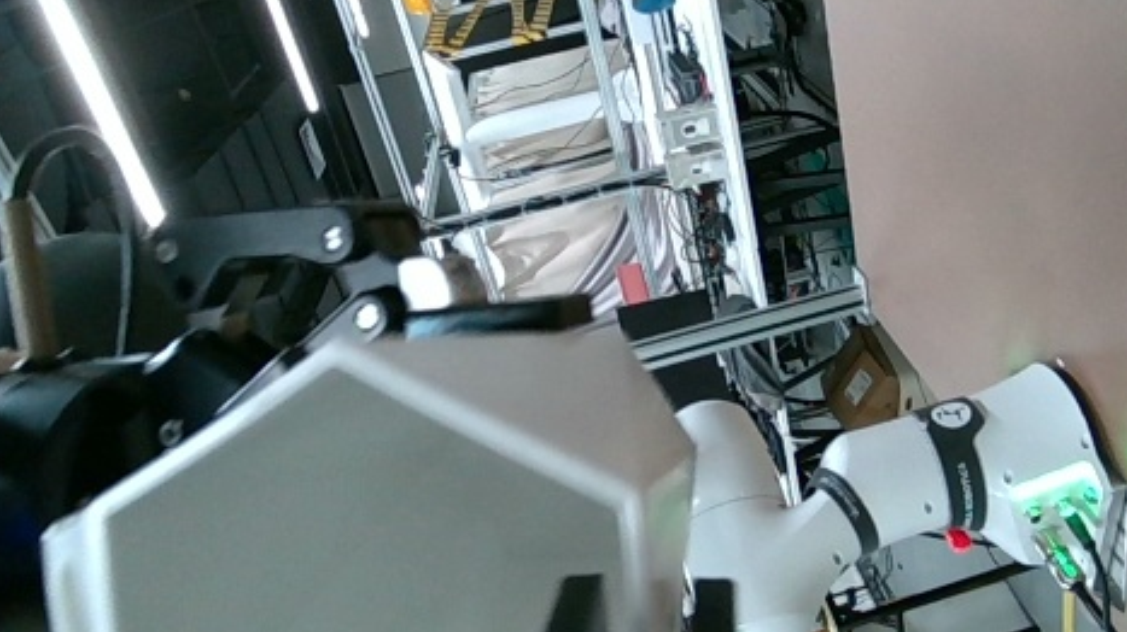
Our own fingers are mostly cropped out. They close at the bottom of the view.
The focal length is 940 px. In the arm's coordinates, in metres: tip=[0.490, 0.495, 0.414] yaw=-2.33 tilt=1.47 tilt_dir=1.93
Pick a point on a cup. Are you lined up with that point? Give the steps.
Cup: pixel (360, 527)
Going straight down, the gripper lands at: (644, 628)
Gap right in the picture ≈ -0.028 m
Gap up in the picture ≈ 0.012 m
Picture right, in the arm's axes = (cos(yaw), sin(yaw)) = (cos(-2.33), sin(-2.33)) = (-0.688, -0.725)
Picture up, in the arm's axes = (-sin(yaw), cos(yaw)) = (0.725, -0.688)
Move = gap right * picture right + gap up * picture up = -0.028 * (-0.688, -0.725) + 0.012 * (0.725, -0.688) = (0.028, 0.012) m
Goal = tip + move = (0.490, 0.495) + (0.028, 0.012) = (0.518, 0.507) m
Length of the move = sqrt(0.028^2 + 0.012^2) = 0.030 m
Lined up (within 0.02 m)? 0.030 >= 0.02, so no
